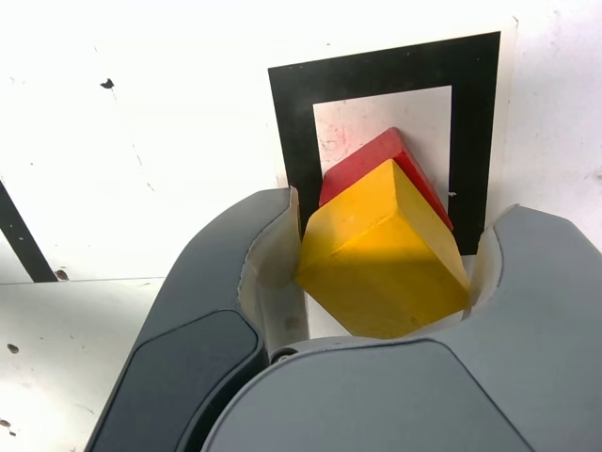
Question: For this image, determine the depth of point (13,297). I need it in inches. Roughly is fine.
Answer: 10 in

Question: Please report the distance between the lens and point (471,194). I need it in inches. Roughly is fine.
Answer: 7 in

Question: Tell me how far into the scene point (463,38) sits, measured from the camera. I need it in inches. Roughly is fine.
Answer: 6 in

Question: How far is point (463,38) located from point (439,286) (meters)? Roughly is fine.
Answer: 0.11 m

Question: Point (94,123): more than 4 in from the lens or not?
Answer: Yes

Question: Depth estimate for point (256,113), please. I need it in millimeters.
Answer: 175 mm

